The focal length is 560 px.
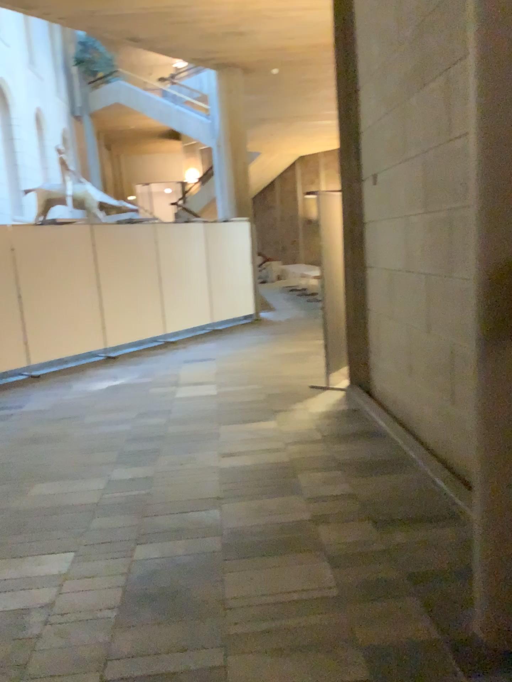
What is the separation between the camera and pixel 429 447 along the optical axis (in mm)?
3855

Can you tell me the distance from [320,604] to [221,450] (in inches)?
74.8

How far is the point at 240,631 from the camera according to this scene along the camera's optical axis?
222 cm

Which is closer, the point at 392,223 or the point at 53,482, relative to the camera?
the point at 53,482

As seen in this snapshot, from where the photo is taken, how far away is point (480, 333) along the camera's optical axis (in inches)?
74.7

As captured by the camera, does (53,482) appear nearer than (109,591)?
No

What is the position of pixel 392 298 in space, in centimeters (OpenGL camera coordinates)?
(110, 28, -449)

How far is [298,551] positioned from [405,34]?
10.8 feet

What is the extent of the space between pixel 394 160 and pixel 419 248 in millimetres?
767

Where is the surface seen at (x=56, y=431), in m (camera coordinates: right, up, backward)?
(-1.71, -0.84, -4.84)

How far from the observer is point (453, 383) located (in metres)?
3.40

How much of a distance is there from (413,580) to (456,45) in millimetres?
2708

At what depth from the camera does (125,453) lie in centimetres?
423

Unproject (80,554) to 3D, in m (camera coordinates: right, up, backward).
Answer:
(-0.89, -1.13, -2.88)

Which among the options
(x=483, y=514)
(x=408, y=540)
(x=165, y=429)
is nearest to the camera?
(x=483, y=514)

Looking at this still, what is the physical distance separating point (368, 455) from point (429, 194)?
70.2 inches

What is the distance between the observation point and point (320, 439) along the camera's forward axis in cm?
425

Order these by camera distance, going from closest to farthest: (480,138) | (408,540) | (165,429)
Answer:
(480,138)
(408,540)
(165,429)

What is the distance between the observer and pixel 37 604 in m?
2.49

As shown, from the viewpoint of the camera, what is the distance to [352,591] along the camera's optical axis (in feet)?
7.92

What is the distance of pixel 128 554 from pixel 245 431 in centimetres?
179

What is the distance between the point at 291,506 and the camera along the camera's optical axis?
127 inches
